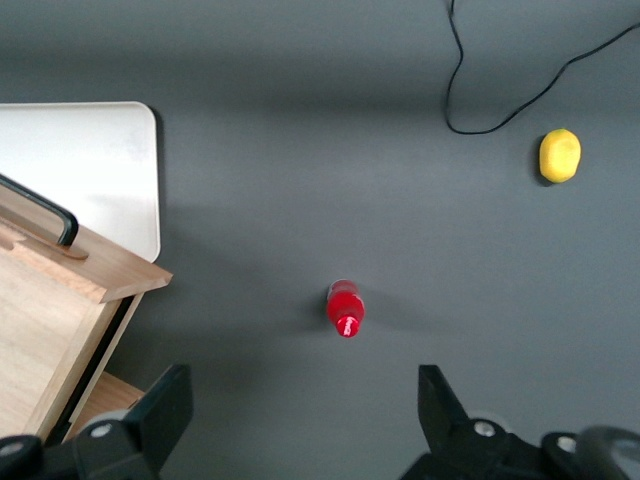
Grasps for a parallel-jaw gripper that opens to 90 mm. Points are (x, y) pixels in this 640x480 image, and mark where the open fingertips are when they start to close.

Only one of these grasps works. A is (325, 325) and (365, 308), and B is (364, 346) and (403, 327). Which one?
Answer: A

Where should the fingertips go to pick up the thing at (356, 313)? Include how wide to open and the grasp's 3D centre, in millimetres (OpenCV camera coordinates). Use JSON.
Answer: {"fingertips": [[323, 319], [368, 311]], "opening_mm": 56, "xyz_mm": [26, 94, 481]}

